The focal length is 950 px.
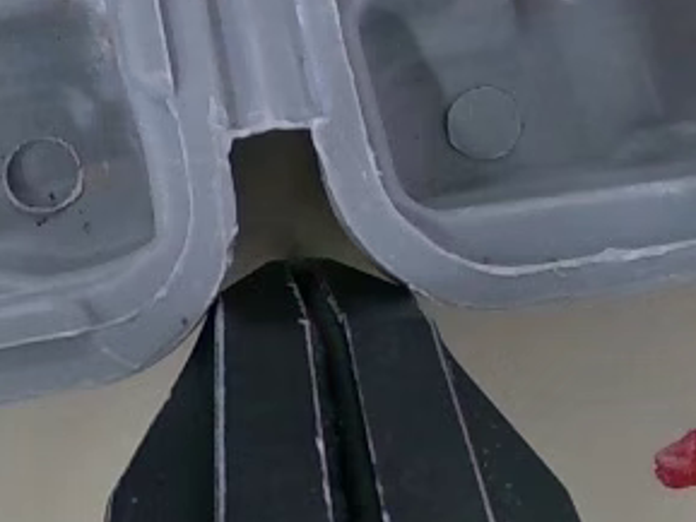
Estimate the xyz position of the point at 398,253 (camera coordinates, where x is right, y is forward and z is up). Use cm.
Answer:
(0.4, 8.3, 0.1)

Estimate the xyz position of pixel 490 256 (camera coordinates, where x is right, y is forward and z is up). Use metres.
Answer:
(0.012, 0.087, 0.001)

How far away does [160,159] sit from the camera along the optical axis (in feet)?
0.267

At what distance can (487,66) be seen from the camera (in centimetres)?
11.3

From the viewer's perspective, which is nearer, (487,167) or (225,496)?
(225,496)

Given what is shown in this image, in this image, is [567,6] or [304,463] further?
[567,6]

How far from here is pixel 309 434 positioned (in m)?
0.067

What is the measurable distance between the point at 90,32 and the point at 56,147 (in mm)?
14

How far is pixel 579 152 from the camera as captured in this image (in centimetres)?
11.4

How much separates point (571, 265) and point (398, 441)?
0.088 feet

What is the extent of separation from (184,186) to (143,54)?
13mm

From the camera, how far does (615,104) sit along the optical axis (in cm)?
11.5

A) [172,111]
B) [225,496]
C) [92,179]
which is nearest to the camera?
[225,496]

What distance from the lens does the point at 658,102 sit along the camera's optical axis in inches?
4.52

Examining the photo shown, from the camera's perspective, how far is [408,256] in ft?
0.272

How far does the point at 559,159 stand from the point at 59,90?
59 millimetres

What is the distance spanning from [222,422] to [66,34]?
58mm

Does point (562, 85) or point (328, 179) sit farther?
point (562, 85)

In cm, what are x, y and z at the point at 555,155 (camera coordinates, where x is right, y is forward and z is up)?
(2.4, 11.4, 1.2)

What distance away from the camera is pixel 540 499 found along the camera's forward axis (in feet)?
0.215

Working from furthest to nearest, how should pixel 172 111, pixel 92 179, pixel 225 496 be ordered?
pixel 92 179
pixel 172 111
pixel 225 496

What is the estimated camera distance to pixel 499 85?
113 mm
